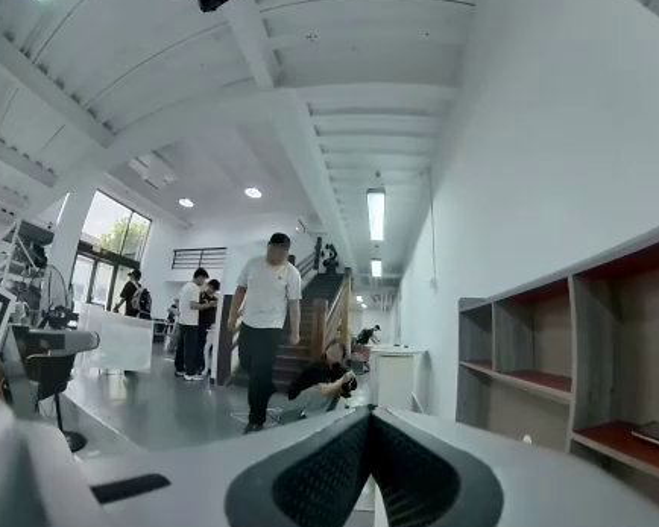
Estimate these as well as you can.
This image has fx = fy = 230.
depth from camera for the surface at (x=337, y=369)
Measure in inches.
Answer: 83.2 in
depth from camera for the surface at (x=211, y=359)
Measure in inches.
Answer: 133.1 in
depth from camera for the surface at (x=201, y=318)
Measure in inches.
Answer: 138.2 in
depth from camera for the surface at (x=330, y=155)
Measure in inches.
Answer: 93.6 in
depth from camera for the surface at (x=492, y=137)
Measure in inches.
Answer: 32.4 in
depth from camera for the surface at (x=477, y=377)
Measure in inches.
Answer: 29.2 in
